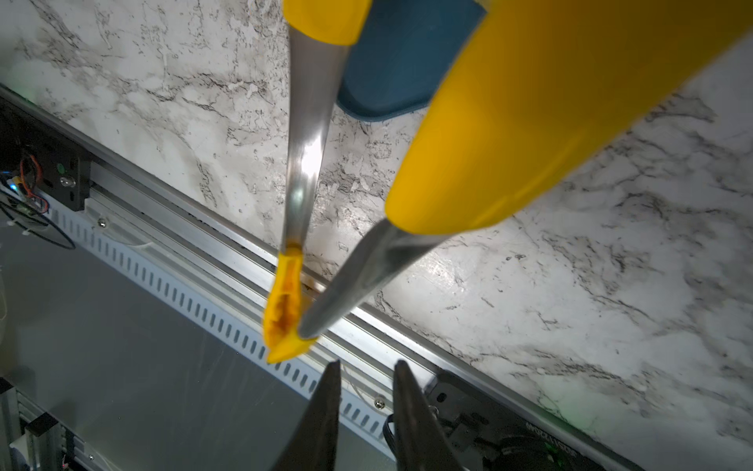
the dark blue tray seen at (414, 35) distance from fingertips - 19.0 cm
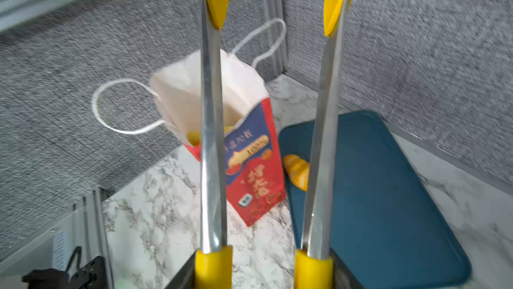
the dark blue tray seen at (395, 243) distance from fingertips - 36.0 cm
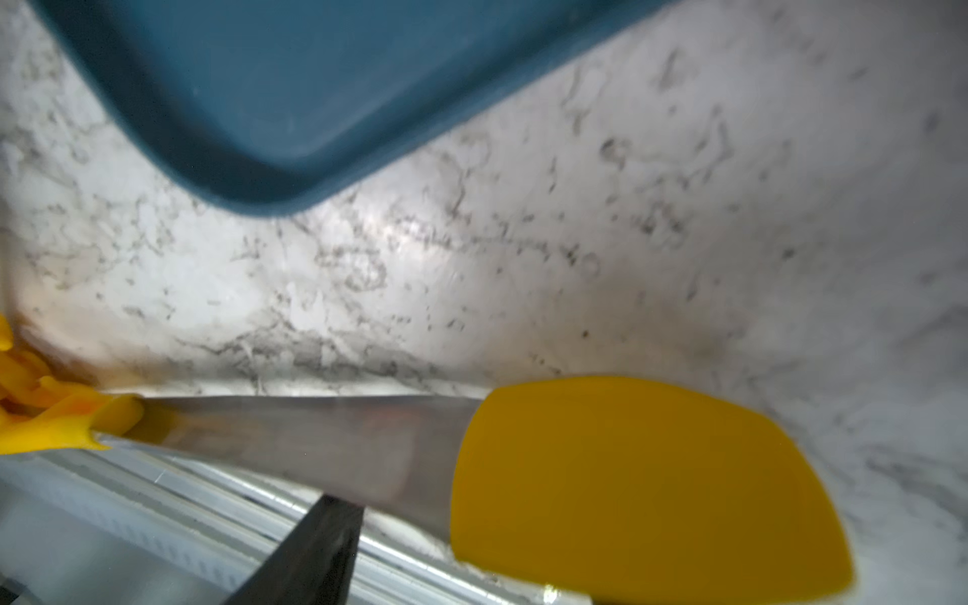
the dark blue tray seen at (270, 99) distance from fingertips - 10.3 cm
